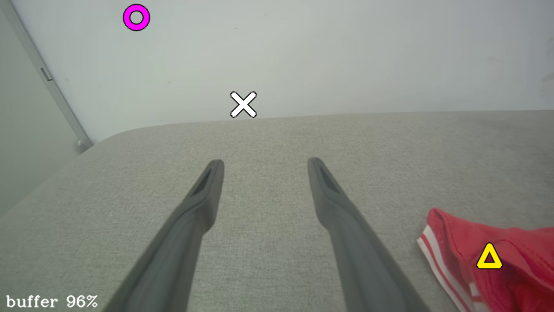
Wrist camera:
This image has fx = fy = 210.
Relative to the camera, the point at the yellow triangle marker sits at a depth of twelve centimetres.
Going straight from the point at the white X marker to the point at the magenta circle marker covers thirty-four centimetres.
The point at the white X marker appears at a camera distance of sixty-one centimetres.
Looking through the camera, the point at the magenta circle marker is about fifty-one centimetres away.
